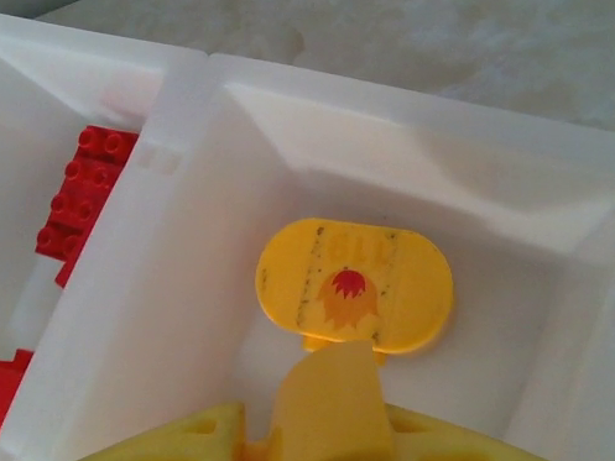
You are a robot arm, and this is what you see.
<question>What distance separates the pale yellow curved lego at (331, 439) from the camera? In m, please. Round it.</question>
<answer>0.06</answer>
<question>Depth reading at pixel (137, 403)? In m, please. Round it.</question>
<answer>0.14</answer>
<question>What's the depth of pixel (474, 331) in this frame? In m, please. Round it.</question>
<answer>0.17</answer>
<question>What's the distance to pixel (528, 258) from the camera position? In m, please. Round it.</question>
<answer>0.16</answer>
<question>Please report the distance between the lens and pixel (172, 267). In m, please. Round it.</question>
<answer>0.14</answer>
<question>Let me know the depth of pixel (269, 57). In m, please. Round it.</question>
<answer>0.23</answer>
